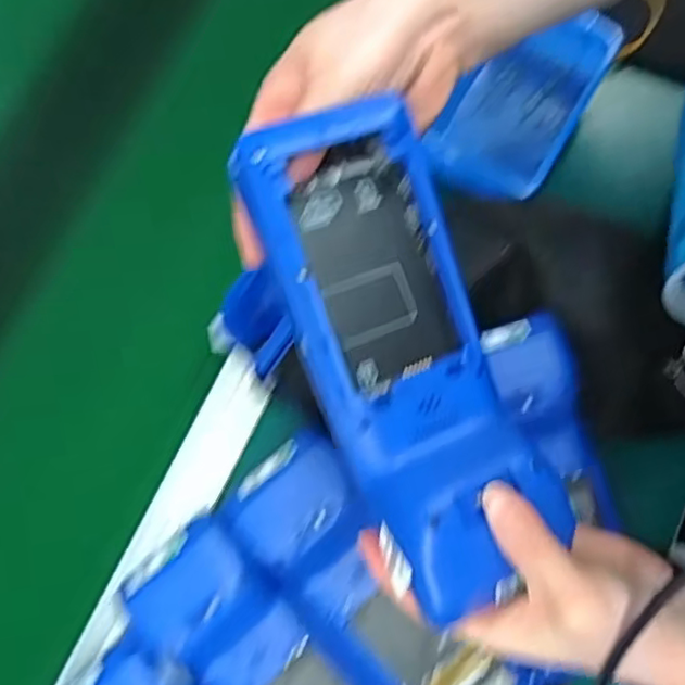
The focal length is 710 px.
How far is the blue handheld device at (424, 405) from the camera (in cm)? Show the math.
Endpoints: (303, 117), (504, 600)
True size ≈ 22.8 cm
Size in pixels = √((504 - 303)² + (600 - 117)²) = 523 px
Depth = focal length × true size / size in pixels = 710 × 22.8 / 523 = 31.0 cm
